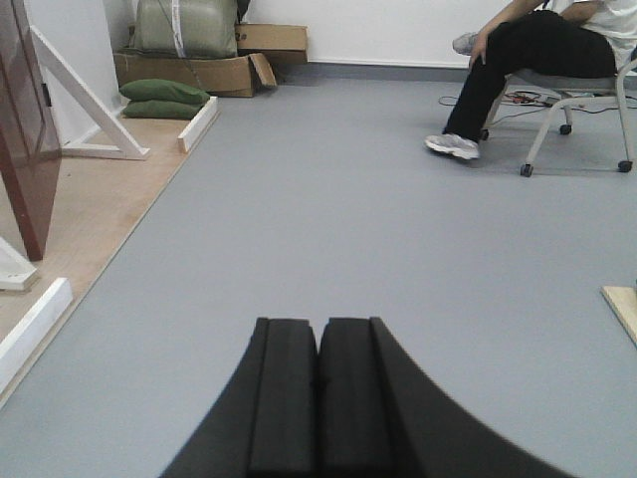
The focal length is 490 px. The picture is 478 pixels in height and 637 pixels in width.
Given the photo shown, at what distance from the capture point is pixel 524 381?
1281 millimetres

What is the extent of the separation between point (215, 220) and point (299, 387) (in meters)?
1.853

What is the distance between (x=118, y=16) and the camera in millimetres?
3362

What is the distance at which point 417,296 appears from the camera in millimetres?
1564

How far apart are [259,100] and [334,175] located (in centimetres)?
118.0

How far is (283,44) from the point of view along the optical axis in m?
3.322

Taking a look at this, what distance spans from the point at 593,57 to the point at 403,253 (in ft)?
4.107

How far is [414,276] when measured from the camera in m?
1.650

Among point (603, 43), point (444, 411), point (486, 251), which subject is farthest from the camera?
point (603, 43)

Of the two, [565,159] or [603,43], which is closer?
[603,43]

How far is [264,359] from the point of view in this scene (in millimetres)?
122

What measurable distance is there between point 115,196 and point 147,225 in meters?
0.277

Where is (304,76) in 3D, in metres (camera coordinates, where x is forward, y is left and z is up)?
(3.724, 0.103, 1.108)

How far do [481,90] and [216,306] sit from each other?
1651 millimetres

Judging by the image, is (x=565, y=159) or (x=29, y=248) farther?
(x=565, y=159)

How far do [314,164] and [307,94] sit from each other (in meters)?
1.149

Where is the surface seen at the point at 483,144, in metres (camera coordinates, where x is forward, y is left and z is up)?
(2.659, -0.887, 0.421)

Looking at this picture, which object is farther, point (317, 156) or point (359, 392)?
point (317, 156)

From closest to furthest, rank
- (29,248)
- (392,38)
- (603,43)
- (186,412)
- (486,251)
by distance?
(186,412)
(29,248)
(486,251)
(603,43)
(392,38)

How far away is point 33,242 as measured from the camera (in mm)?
1620

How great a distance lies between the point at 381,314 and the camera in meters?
1.448

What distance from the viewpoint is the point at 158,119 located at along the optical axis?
2.821m

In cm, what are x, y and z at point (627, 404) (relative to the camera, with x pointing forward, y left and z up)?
(122.7, -76.5, -44.9)
